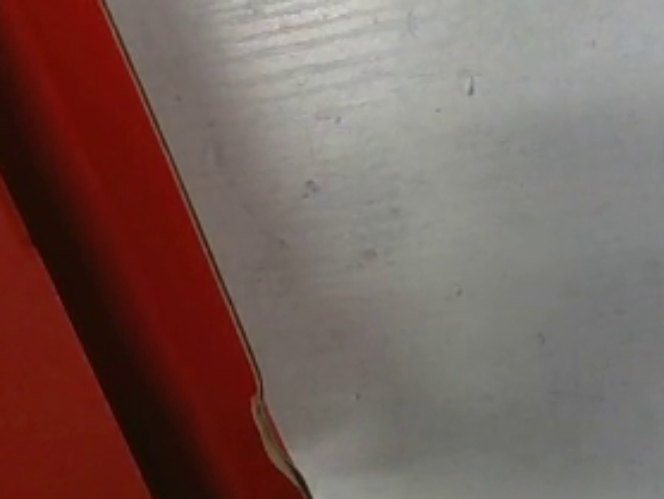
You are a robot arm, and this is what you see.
The camera is separated from the point at <443, 170> by 18.0 centimetres.
The z-distance from the camera to the point at <555, 10> is 17.5 centimetres.
The Euclidean distance from the point at <376, 149> to the point at <287, 493> measures 6.9 centimetres.
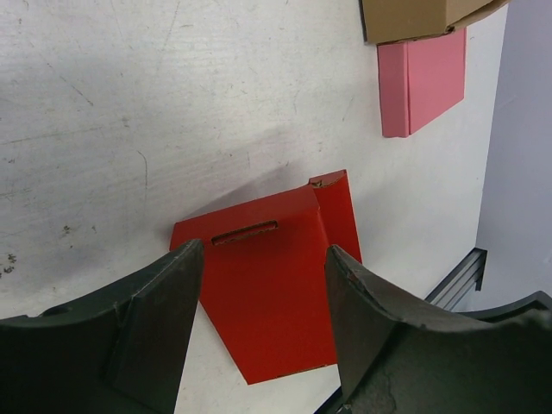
The camera is separated from the point at <316, 67> by 24.3 centimetres.
The z-distance from the camera to the point at <514, 281> is 64.7 centimetres.
The Euclidean distance from the point at <498, 92> to the point at <514, 281> measures 35.6 centimetres.
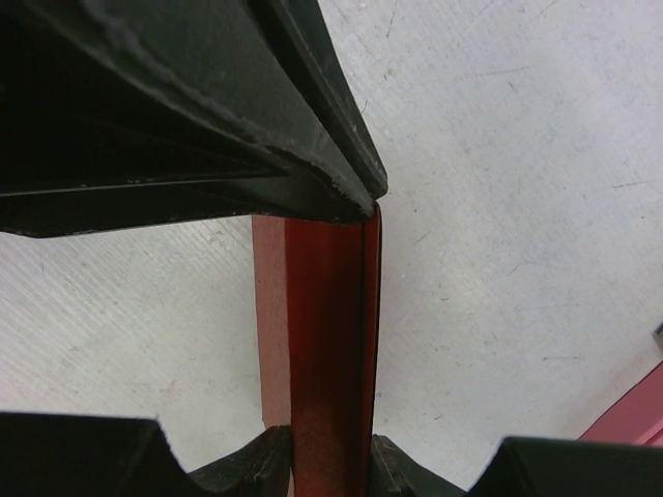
The camera is separated from the point at <90, 342> by 20.6 centimetres.
The z-distance from the camera to the point at <499, 195> is 20.3 centimetres.
The Euclidean distance from the point at <90, 342> to the point at <253, 237> measures 10.2 centimetres.
